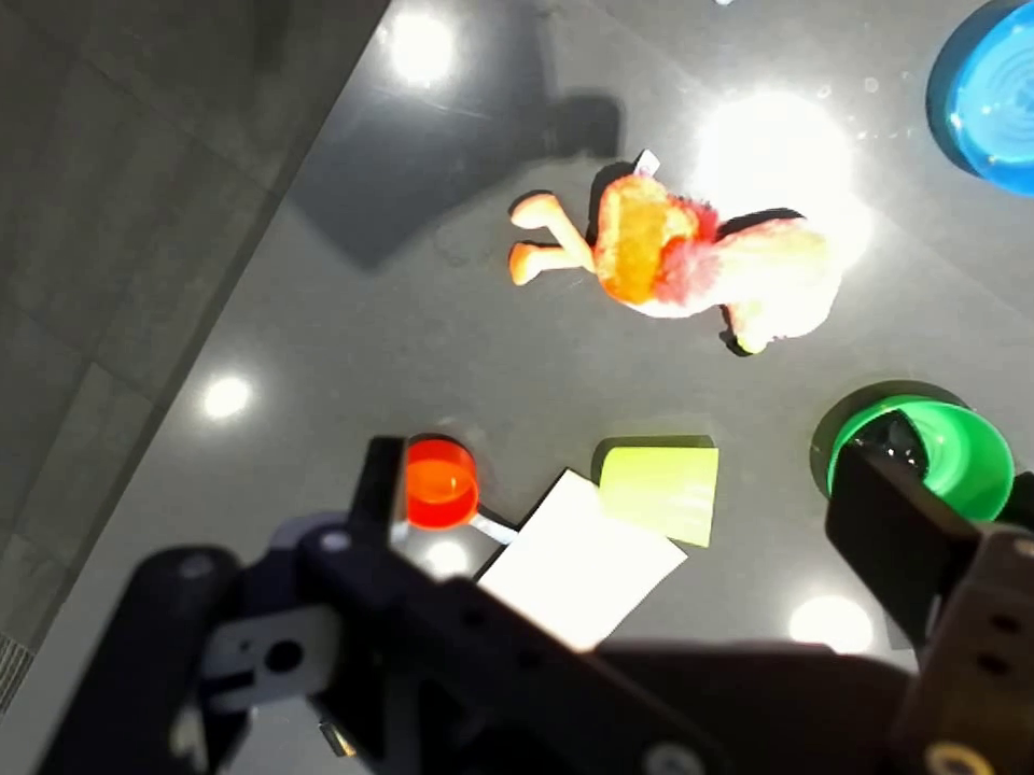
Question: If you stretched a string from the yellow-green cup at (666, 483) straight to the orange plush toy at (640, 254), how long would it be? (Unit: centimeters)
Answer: ~18.1 cm

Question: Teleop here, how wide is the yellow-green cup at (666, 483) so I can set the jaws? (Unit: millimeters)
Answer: About 85 mm, judging by the image.

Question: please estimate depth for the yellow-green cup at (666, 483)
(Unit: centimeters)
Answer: I'd estimate 60.1 cm.

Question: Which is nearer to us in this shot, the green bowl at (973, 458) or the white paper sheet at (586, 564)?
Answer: Looks like the green bowl.

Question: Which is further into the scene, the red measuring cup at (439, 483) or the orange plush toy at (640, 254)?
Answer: The red measuring cup is the more distant one.

